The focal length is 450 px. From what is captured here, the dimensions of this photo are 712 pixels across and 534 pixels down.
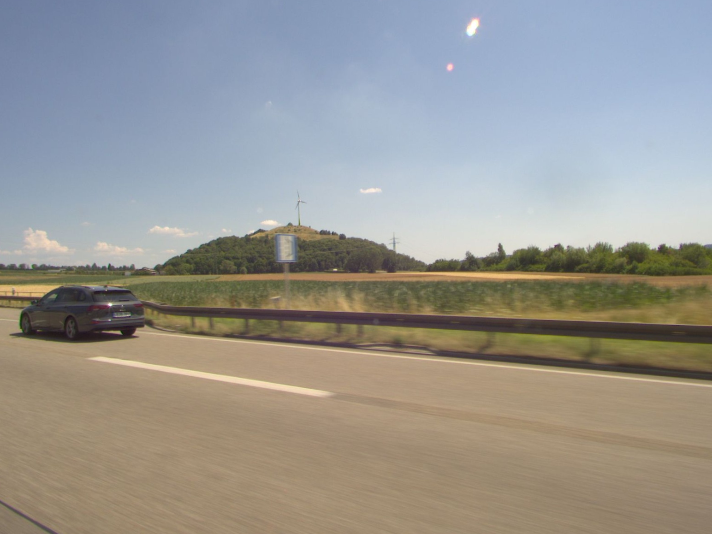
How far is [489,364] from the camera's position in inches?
335

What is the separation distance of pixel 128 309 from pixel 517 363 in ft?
31.1

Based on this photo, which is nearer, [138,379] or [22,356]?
[138,379]

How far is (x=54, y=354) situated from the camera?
987 centimetres

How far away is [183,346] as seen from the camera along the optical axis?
11.1 meters

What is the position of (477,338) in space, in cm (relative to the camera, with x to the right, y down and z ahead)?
(279, 158, 1029)

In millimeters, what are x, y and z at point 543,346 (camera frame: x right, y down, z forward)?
(3881, 1581, 9288)

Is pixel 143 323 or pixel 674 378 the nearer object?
pixel 674 378

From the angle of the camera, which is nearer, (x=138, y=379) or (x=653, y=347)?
(x=138, y=379)

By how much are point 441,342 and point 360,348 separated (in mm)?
1897

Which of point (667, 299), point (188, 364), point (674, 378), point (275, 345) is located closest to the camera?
point (674, 378)

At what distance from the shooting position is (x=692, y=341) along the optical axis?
24.4 feet

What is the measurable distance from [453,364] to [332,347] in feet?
10.8

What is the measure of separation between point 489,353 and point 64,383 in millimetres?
7543

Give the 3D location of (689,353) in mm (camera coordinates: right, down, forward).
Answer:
(6115, 1523, 8184)

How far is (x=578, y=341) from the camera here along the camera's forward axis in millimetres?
9265

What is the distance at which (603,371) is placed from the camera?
785 cm

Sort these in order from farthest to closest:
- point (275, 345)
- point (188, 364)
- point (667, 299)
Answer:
point (667, 299), point (275, 345), point (188, 364)

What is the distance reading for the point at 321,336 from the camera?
1187 centimetres

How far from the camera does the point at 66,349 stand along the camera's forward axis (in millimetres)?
10466

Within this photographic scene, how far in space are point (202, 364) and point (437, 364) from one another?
4.51 metres

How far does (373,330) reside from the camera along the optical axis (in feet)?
38.2

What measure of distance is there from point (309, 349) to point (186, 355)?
2683mm
